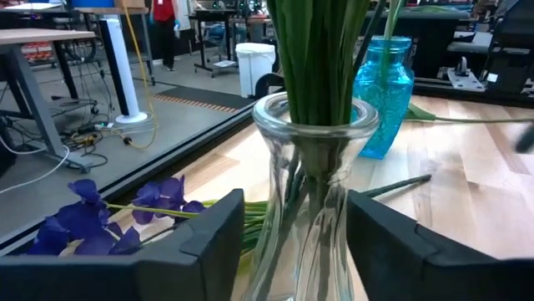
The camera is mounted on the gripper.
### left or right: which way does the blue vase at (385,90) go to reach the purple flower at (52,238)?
left

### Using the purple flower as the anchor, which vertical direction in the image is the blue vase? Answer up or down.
up

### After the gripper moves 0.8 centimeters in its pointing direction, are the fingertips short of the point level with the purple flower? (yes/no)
Yes.

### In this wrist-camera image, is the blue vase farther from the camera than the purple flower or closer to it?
farther

